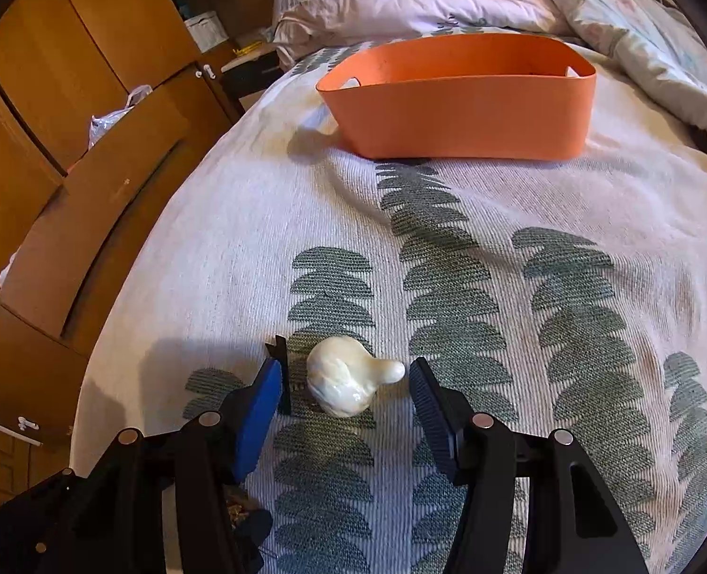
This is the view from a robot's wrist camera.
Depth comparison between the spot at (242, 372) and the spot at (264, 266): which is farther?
The spot at (264, 266).
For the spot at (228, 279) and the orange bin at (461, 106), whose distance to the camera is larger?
The spot at (228, 279).
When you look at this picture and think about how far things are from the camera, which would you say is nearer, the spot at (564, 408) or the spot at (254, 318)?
The spot at (564, 408).
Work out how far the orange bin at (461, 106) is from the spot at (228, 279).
17.5 centimeters.
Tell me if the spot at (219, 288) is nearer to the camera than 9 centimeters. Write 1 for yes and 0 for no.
0
